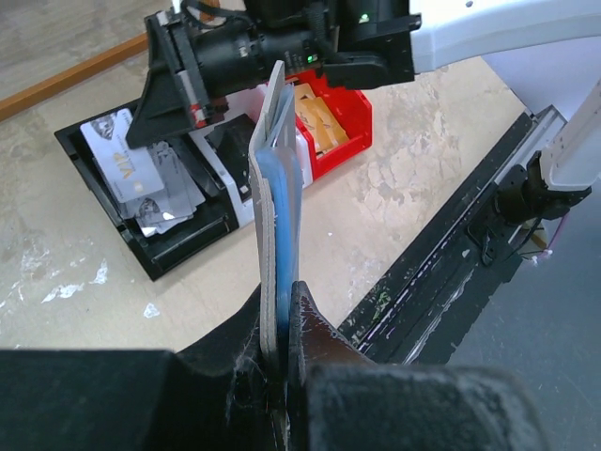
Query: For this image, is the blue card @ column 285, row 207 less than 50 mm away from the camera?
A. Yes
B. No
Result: B.
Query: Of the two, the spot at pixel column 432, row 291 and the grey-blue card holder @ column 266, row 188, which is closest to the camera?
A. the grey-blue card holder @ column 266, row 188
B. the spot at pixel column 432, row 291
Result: A.
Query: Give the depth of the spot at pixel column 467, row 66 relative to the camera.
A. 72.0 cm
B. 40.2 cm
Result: A.
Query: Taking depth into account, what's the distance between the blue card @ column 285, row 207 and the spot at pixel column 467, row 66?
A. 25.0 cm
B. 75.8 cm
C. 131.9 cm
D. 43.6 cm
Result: B.
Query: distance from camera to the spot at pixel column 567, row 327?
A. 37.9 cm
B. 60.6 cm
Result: B.
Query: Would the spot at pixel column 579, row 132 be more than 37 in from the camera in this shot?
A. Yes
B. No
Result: B.
